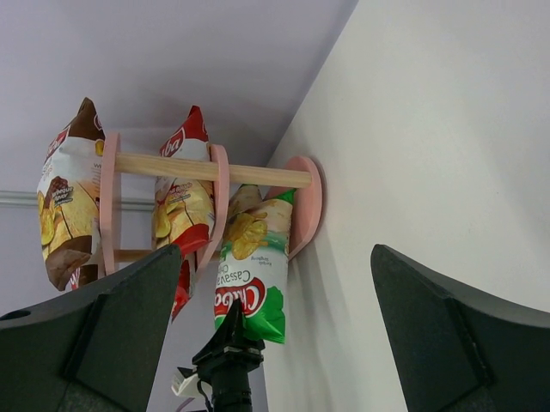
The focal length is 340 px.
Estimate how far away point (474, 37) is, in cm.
33.9
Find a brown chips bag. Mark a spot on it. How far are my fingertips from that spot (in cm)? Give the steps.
Where the fingertips would meet: at (274, 253), depth ≈ 14.9 cm
Brown chips bag: at (67, 190), depth ≈ 49.2 cm
Forward = object depth - fingertip depth = 49.2 - 14.9 = 34.3 cm
Right of the fingertips ≈ -31.0 cm
Down from the fingertips ≈ -4.7 cm
Straight-line distance = √(forward² + right² + down²) = √(34.3² + (-31.0)² + (-4.7)²) = 46.5 cm
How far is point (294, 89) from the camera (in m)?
0.693
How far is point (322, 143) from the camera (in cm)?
62.0
